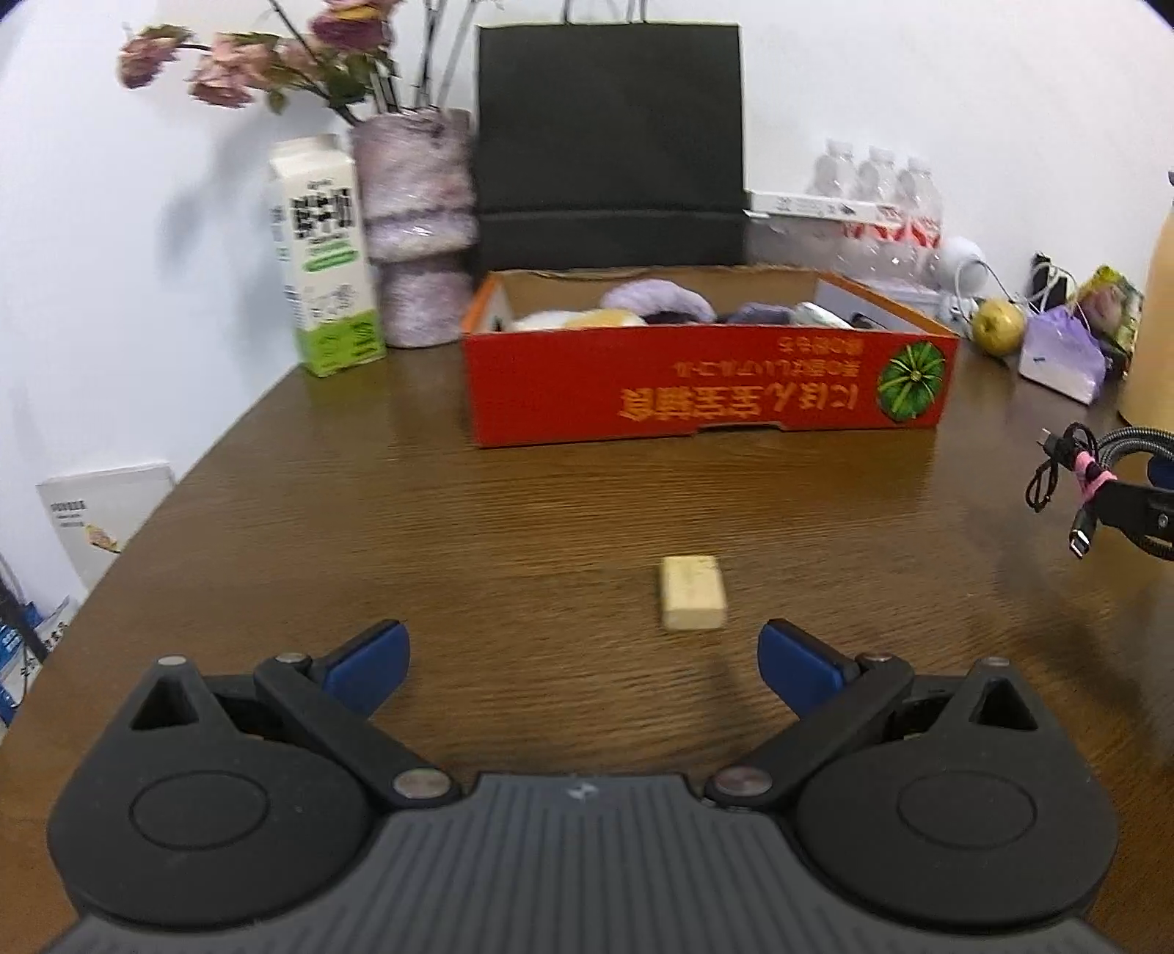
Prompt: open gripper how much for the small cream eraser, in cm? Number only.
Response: 2.5

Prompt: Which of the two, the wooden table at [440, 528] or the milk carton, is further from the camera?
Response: milk carton

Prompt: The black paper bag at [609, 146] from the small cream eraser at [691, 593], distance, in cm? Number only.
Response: 43.0

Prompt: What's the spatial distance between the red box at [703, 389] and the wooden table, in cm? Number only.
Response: 16.8

